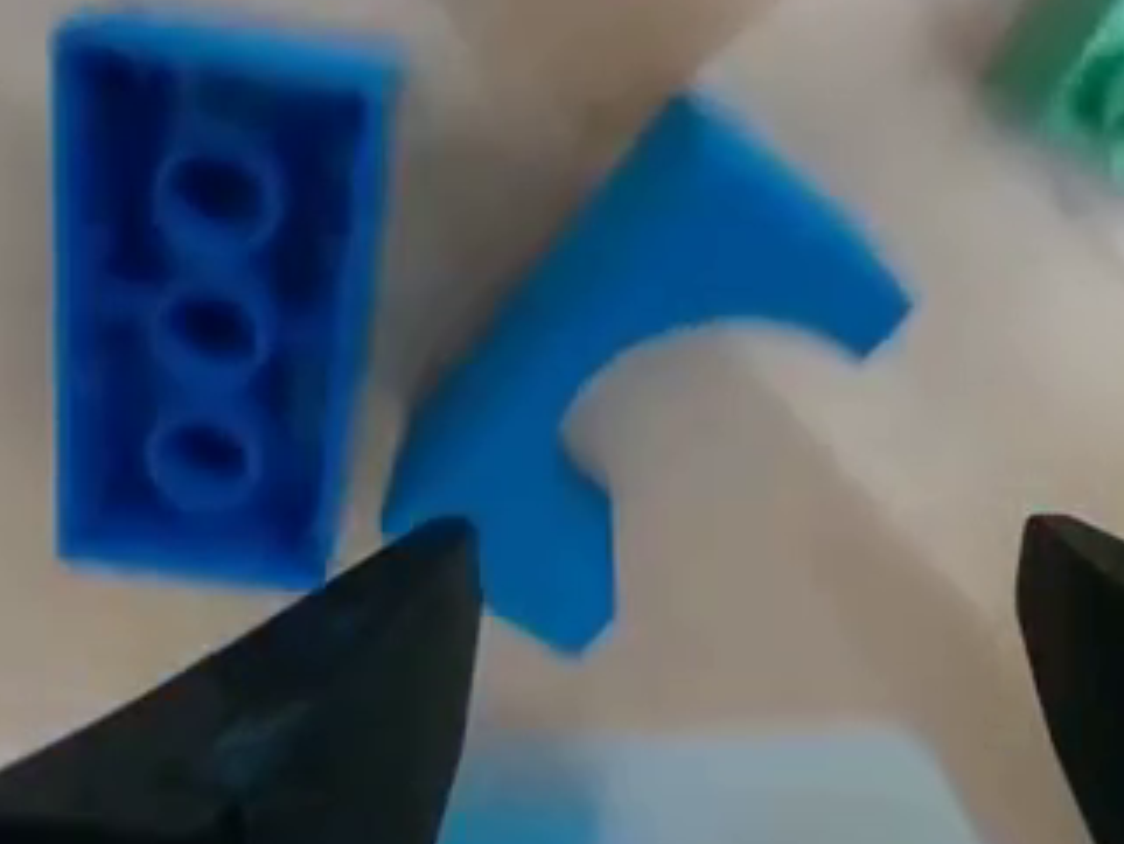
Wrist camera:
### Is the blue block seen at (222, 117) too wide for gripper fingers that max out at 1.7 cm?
yes

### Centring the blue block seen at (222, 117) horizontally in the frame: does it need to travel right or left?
right

